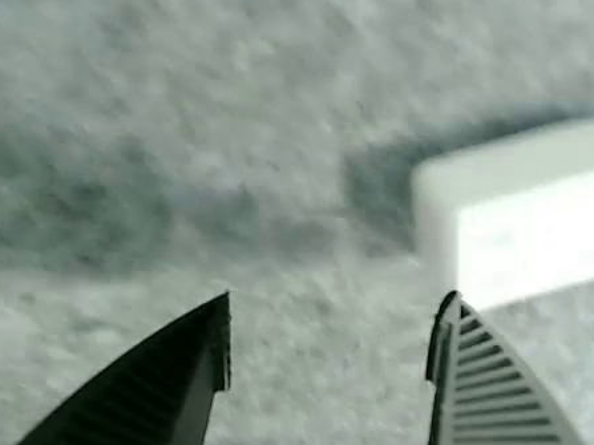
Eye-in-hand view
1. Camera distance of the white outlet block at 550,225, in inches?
About 4.7 in.
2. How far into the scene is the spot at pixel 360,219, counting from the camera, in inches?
The camera is 5.3 in from the spot at pixel 360,219.
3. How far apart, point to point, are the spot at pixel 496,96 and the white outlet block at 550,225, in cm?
It comes to 2.7 cm.
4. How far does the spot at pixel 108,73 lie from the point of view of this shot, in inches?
It's about 4.1 in away.
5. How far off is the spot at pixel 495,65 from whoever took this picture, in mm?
The spot at pixel 495,65 sits about 119 mm away.
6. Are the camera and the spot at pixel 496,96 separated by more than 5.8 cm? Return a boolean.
true
